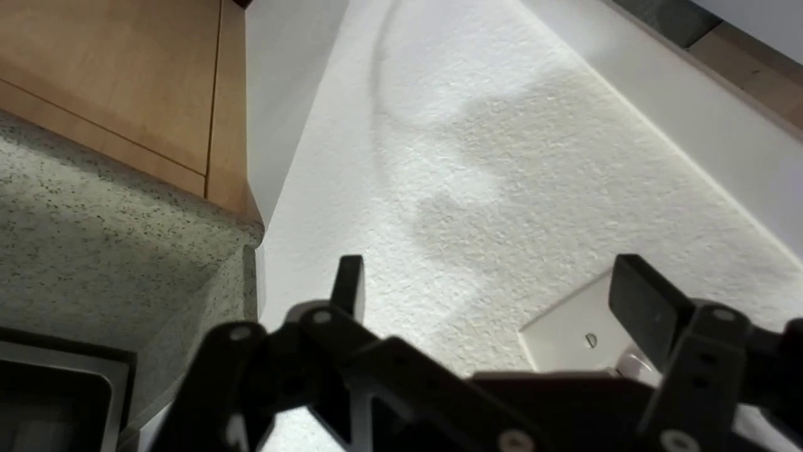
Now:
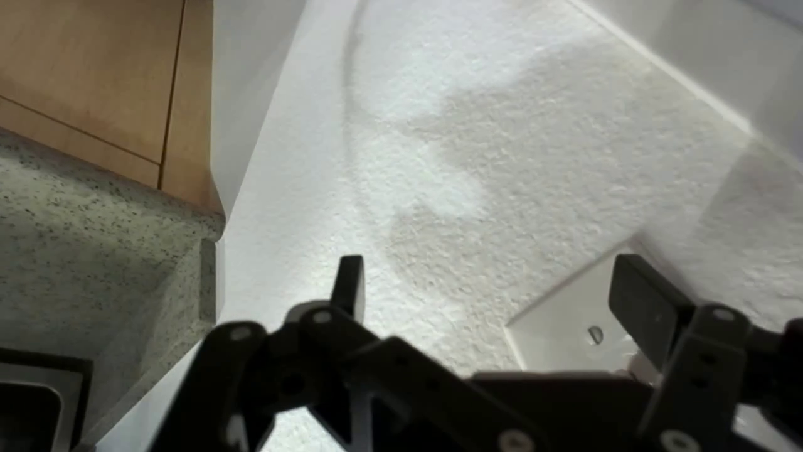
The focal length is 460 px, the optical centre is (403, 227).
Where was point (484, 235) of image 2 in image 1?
[502, 255]
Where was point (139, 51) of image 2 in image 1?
[184, 70]
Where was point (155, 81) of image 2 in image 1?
[199, 98]
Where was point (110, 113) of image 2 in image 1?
[162, 129]
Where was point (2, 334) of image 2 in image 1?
[63, 325]
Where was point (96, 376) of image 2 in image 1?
[141, 367]
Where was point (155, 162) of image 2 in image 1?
[201, 173]
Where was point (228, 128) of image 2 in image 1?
[264, 143]
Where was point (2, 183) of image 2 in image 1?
[80, 193]
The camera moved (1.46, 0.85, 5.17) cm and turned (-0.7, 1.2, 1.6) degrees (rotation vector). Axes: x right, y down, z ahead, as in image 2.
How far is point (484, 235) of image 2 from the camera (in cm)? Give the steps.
In image 1: (502, 255)
Lens distortion: small
Without the rotation = (502, 255) rotated by (0.7, -1.2, -1.6) degrees = (493, 247)
Shift in y = 247 - 235 = 12 px
Pixels from centre = 247 - 227 = 20 px
Depth = (focal length * move down - pixels from centre * move ahead) / shift = (460 * 0.85 - 20 * 5.17) / 12 = (391 - 103.4) / 12 = 287.6 / 12 = 24.0 cm
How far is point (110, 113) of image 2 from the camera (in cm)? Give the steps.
In image 1: (162, 129)
Lens distortion: small
Without the rotation = (162, 129) rotated by (0.7, -1.2, -1.6) degrees = (146, 129)
Shift in x = 146 - 110 = 36 px
Pixels from centre = 146 - 403 = -257 px
Depth = (focal length * move right - pixels from centre * move ahead) / shift = (460 * 1.46 - (-257) * 5.17) / 36 = (671.6 - (-1328.69)) / 36 = 2000.29 / 36 = 55.6 cm
